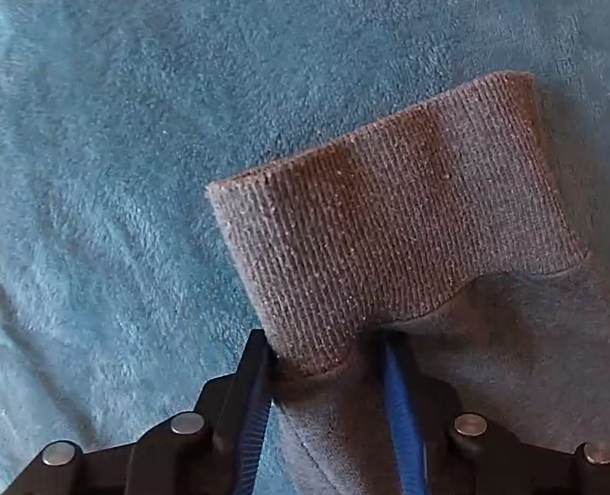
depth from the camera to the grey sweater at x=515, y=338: 16 centimeters.
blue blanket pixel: x=190, y=70
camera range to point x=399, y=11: 13 centimeters.
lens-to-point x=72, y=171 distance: 14 centimeters.
